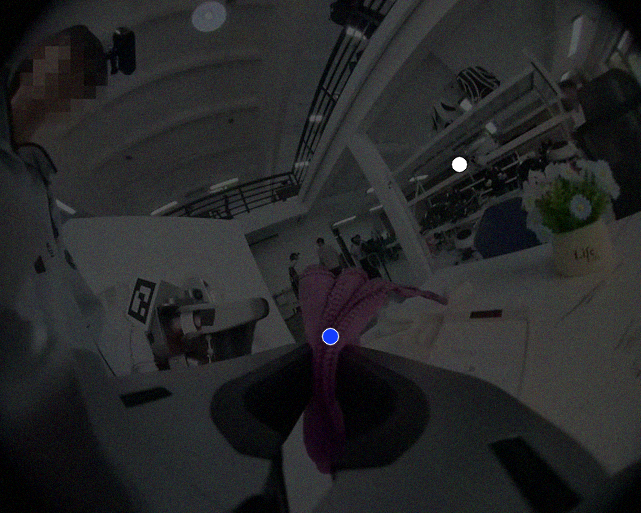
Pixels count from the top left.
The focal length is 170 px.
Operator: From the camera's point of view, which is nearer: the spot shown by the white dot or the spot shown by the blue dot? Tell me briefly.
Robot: Closer: the spot shown by the blue dot
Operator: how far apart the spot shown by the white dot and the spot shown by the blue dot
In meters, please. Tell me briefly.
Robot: ~6.98m
